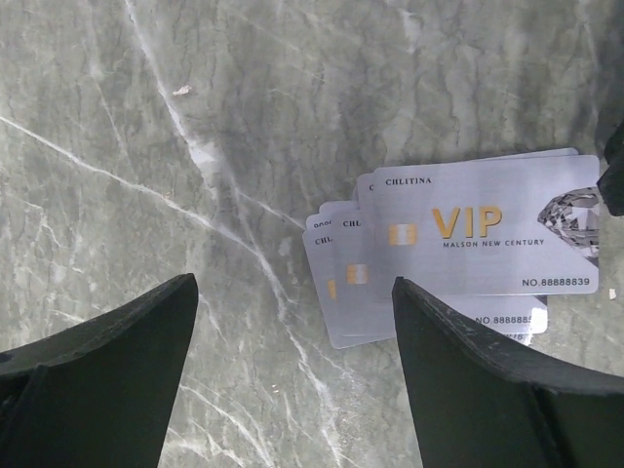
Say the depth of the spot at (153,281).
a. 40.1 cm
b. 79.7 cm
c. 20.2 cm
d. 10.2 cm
c

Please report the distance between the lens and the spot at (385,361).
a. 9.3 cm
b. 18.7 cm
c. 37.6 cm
b

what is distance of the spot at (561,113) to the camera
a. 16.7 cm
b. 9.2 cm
a

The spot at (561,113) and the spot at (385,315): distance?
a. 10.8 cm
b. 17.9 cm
a

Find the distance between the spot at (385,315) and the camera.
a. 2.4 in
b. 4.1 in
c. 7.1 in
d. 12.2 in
c

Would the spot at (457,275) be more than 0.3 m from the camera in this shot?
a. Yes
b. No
b

